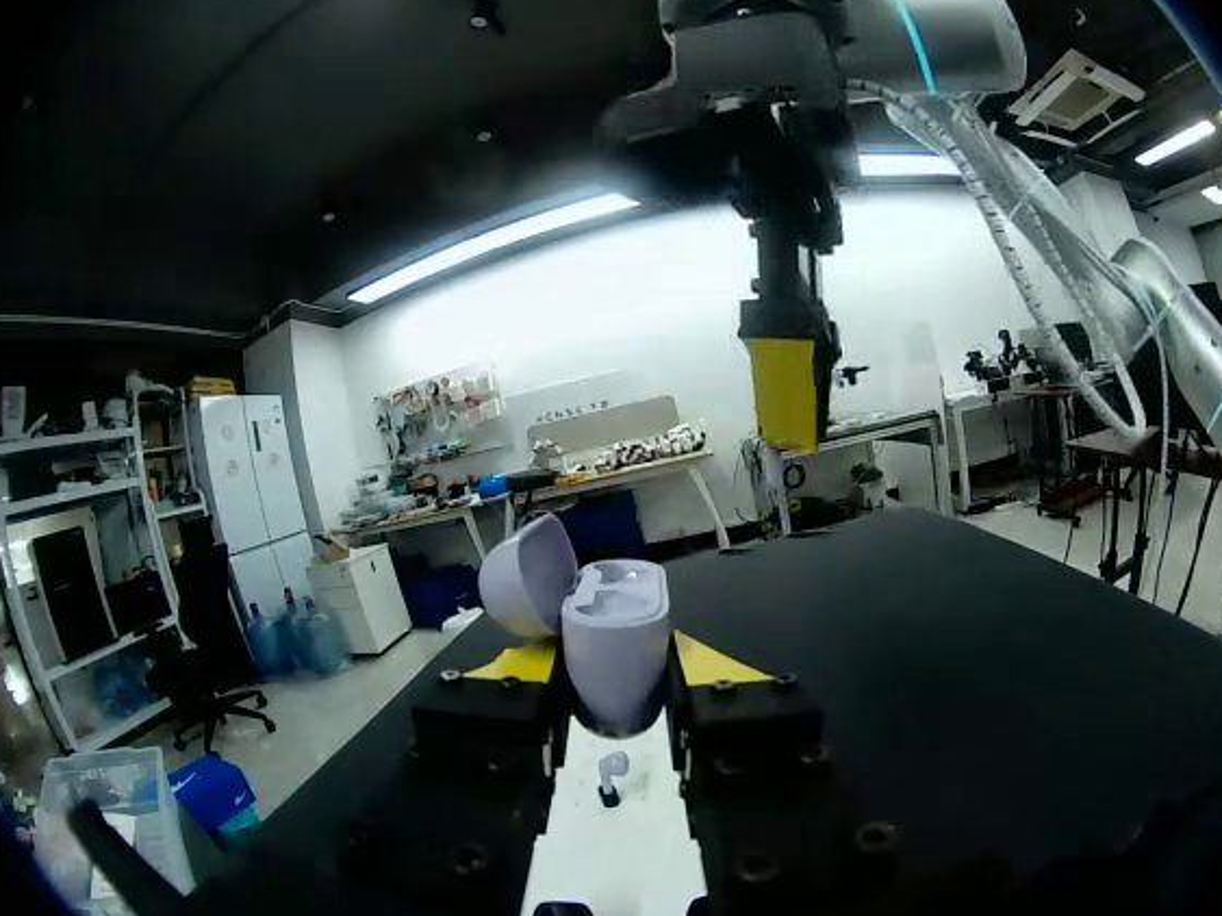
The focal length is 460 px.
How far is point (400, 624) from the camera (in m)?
2.54
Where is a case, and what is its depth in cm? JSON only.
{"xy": [615, 617], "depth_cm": 9.0}
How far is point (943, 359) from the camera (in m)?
2.66
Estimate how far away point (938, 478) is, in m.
2.12
